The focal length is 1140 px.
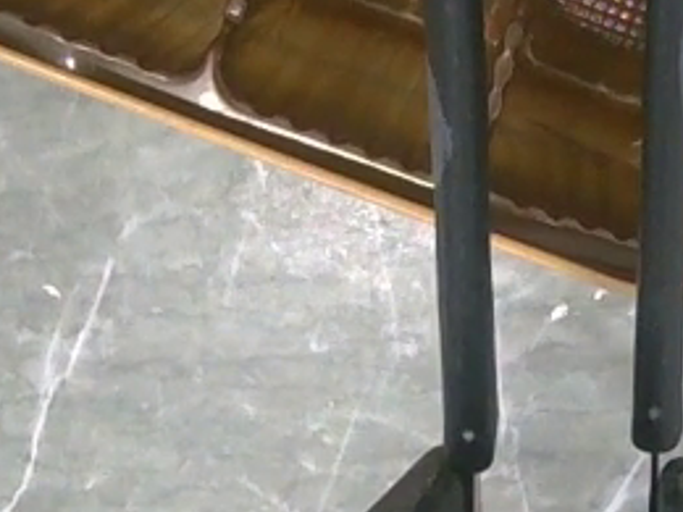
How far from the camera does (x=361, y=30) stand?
194 mm

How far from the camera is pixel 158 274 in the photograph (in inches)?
10.67

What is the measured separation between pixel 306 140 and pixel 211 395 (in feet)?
0.363

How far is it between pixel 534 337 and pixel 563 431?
0.026 m

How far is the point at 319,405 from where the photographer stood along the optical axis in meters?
0.276

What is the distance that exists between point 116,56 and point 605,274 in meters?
0.083

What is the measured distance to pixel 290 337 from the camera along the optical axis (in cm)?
26.9

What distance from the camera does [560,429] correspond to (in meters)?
0.261

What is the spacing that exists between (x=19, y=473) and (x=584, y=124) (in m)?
0.179

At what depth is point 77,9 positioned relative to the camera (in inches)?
7.55

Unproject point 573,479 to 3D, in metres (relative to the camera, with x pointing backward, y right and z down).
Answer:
(-0.266, 0.056, 0.054)

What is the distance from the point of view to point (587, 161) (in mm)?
194

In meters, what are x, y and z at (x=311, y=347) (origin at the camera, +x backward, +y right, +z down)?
(-0.269, -0.006, 0.021)

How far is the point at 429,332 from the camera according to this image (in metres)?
0.258

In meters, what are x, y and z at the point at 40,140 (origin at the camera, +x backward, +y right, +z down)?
(-0.264, -0.061, -0.024)

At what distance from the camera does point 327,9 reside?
0.629 ft
